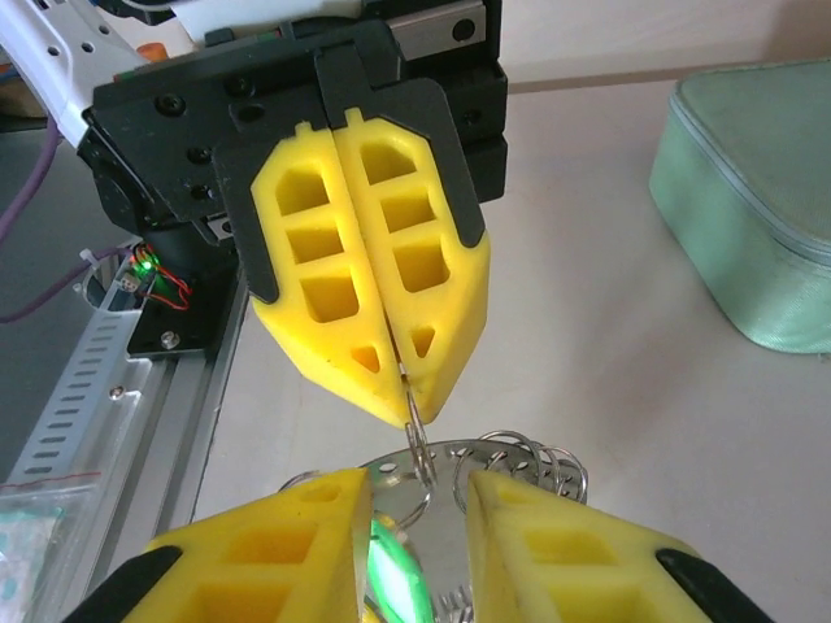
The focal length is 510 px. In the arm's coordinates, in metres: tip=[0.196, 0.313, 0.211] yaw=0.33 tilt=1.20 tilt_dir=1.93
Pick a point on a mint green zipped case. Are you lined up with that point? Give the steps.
Mint green zipped case: at (753, 208)
Going straight down, the gripper lands: below the picture
Error right in the picture ≈ 0.198 m
Error up in the picture ≈ 0.221 m
Picture right, in the arm's axes = (cos(yaw), sin(yaw)) = (cos(0.33), sin(0.33)) = (0.946, 0.324)
Picture up, in the arm's axes = (-sin(yaw), cos(yaw)) = (-0.324, 0.946)
Move = error right · picture right + error up · picture up = 0.198 · (0.946, 0.324) + 0.221 · (-0.324, 0.946) = (0.116, 0.273) m
Target = tip + move = (0.196, 0.313) + (0.116, 0.273) = (0.312, 0.586) m
Length of the move = √(0.116² + 0.273²) = 0.297 m
Lined up (within 0.02 m)? 0.297 ≥ 0.02, so no
